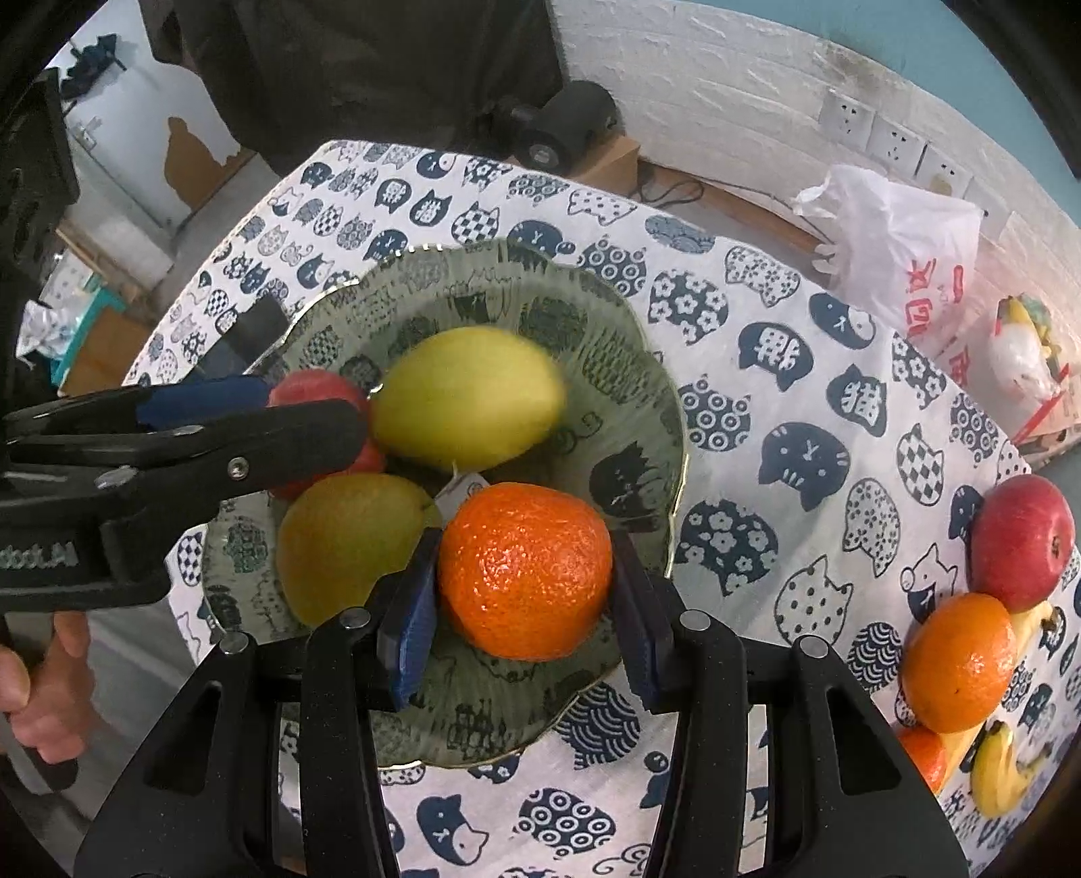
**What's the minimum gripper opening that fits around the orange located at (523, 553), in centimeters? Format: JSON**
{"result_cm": 4.1}

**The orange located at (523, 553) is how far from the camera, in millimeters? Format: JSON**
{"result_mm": 91}

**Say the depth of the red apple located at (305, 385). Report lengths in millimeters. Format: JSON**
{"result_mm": 180}

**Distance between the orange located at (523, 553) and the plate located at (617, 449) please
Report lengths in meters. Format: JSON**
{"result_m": 0.107}

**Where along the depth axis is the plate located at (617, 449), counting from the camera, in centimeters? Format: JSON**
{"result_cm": 18.7}

